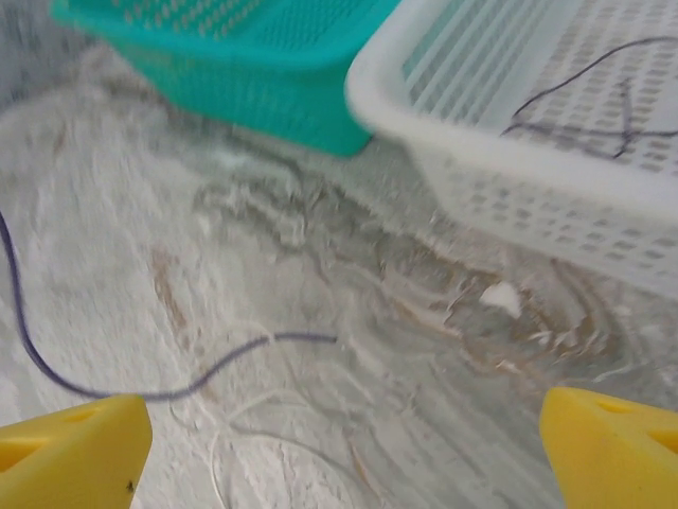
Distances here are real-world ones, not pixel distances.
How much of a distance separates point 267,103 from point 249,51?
2.44 inches

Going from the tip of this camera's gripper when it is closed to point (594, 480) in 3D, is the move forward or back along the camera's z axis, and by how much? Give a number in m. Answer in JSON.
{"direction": "back", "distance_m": 0.017}

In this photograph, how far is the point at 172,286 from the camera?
0.268 metres

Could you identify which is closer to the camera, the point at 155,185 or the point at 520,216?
the point at 520,216

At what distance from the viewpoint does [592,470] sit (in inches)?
3.03

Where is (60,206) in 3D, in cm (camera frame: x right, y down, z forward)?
(-22.9, -4.0, 33.6)

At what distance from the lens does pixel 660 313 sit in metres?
0.200

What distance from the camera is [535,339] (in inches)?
8.07

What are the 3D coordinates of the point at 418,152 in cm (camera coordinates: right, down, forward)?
(3.5, -4.6, 18.4)

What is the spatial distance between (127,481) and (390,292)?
0.168 m

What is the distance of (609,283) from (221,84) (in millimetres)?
258

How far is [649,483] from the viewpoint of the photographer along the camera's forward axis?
63mm

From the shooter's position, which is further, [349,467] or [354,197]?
[354,197]

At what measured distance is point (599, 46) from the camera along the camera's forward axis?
298 millimetres

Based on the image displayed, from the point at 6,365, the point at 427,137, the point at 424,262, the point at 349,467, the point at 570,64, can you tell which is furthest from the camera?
the point at 570,64

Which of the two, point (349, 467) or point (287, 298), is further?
point (287, 298)

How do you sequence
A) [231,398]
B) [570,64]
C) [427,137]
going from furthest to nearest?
[570,64]
[231,398]
[427,137]

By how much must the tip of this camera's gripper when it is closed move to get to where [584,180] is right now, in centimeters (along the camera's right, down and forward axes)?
(7.3, -5.8, 3.2)

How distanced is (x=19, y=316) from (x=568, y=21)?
1.509 ft

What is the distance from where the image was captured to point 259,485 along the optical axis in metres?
0.195

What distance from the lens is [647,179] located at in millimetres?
120

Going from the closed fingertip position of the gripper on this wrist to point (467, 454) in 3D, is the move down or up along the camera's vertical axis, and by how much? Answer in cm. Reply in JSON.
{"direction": "down", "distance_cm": 5.4}

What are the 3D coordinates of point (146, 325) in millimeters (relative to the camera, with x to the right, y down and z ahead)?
(-121, 44, 256)

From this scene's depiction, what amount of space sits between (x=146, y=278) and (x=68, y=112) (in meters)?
0.252

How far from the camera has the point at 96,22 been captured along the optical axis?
0.844 ft

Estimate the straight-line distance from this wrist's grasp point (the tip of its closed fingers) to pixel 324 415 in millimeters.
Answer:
122

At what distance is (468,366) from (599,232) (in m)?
0.085
